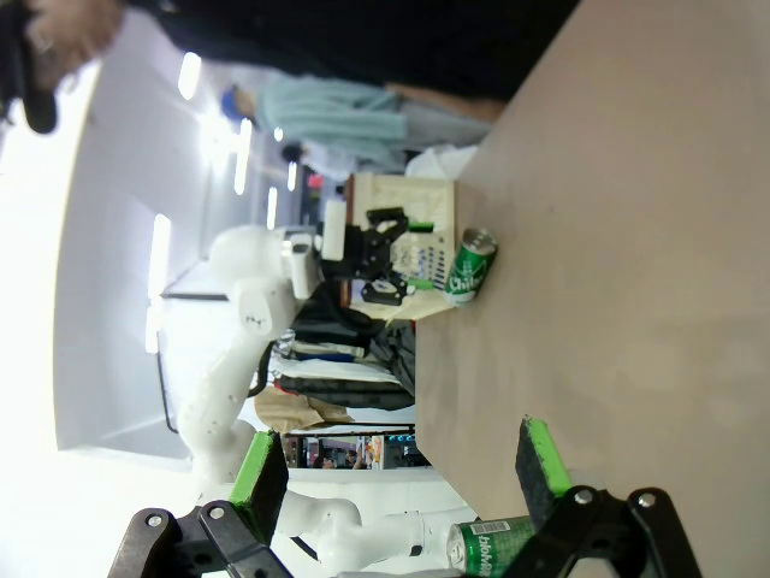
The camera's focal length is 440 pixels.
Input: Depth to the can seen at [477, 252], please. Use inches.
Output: 24.0 in
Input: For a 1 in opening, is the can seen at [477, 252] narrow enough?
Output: no
